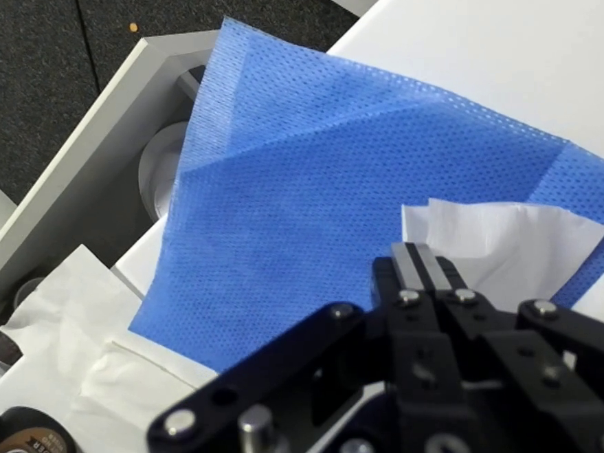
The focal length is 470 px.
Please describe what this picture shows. A black robotic gripper is positioned over a white piece of tissue-like material and a blue textured sheet on a white surface, with an open drawer and more white tissue-like material to the left.
Between the point at (115, 368) and the cloth at (277, 212), which is at greater depth? The point at (115, 368).
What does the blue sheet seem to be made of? The blue sheet seems to be made of a thin, non-woven fabric with a dimpled texture.
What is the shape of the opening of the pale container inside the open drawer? The opening of the container appears to be round.
